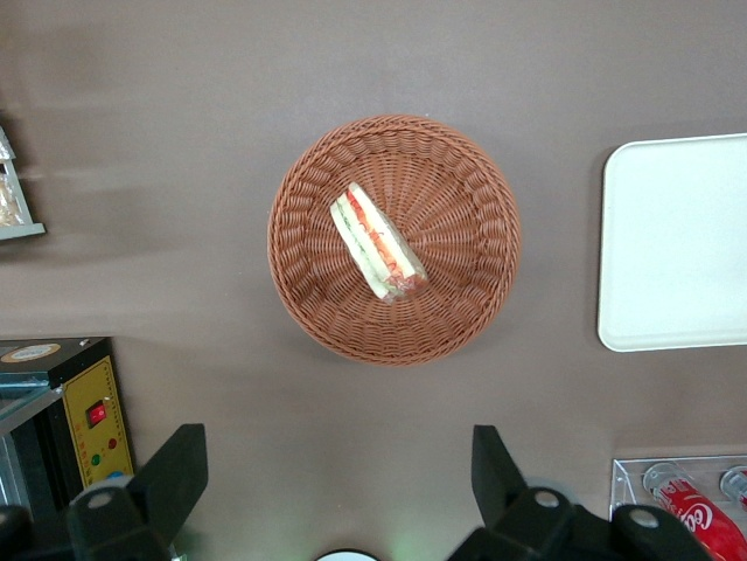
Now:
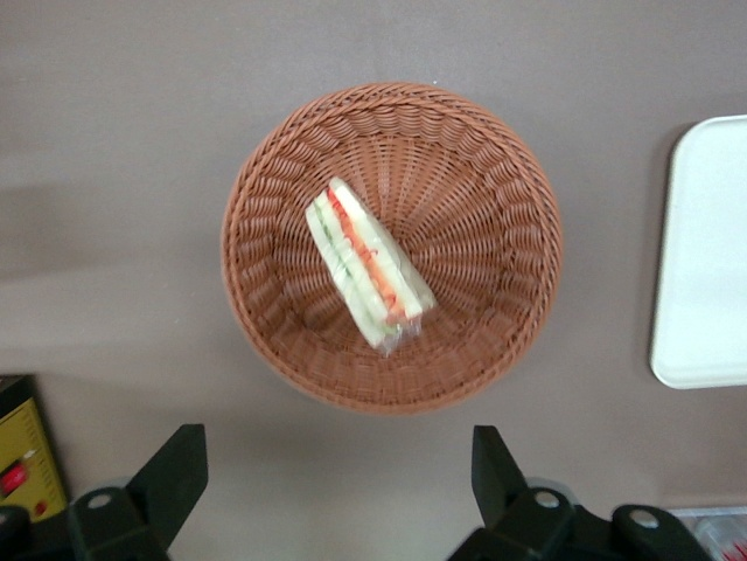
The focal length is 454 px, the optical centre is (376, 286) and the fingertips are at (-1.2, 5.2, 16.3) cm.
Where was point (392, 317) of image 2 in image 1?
[393, 278]
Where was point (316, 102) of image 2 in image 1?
[341, 127]
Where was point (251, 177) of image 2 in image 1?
[292, 180]
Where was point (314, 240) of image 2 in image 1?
[336, 228]
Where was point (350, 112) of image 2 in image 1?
[365, 135]
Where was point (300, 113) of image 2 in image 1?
[329, 136]
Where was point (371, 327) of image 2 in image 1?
[378, 284]
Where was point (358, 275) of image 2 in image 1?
[369, 250]
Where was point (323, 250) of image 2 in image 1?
[343, 234]
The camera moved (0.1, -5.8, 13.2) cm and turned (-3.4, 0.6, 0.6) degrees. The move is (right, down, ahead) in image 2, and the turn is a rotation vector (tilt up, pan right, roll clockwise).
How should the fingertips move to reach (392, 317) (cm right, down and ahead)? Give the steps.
In image 1: (393, 278)
Lens distortion: small
With the camera's turn undone = (393, 278) rotated by (3.4, -0.6, -0.6) degrees = (388, 251)
Parallax in y = 251 - 317 = -66 px
Pixels from centre = 251 - 286 = -35 px
Depth = (focal length · move down - pixels from centre · move ahead) / parallax = (454 · (-5.8) - (-35) · 13.2) / (-66) = (-2633.2 - (-462)) / (-66) = -2171.2 / (-66) = 32.9 cm
Right of the camera = (x - centre x) · depth / focal length = (392 - 376) · 32.9 / 454 = 1.2 cm
Down from the camera = (y - centre y) · depth / focal length = (317 - 286) · 32.9 / 454 = 2.2 cm
From the fingertips = (right, down, depth) - fingertips = (1.2, 2.2, 32.9) - (-1.2, 5.2, 16.3) = (2.4, -3.0, 16.6) cm
If I closed now, would that point be between the fingertips? no
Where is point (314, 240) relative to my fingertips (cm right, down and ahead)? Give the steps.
In image 1: (336, 228)
Lens distortion: small
With the camera's turn undone = (336, 228) rotated by (3.4, -0.6, -0.6) degrees = (330, 201)
Parallax in y = 201 - 240 = -39 px
Pixels from centre = 201 - 286 = -85 px
Depth = (focal length · move down - pixels from centre · move ahead) / parallax = (454 · (-5.8) - (-85) · 13.2) / (-39) = (-2633.2 - (-1122)) / (-39) = -1511.2 / (-39) = 38.7 cm
Right of the camera = (x - centre x) · depth / focal length = (314 - 376) · 38.7 / 454 = -5.3 cm
Down from the camera = (y - centre y) · depth / focal length = (240 - 286) · 38.7 / 454 = -3.9 cm
From the fingertips = (right, down, depth) - fingertips = (-5.3, -3.9, 38.7) - (-1.2, 5.2, 16.3) = (-4.1, -9.1, 22.4) cm
If I closed now, would that point be between the fingertips? no
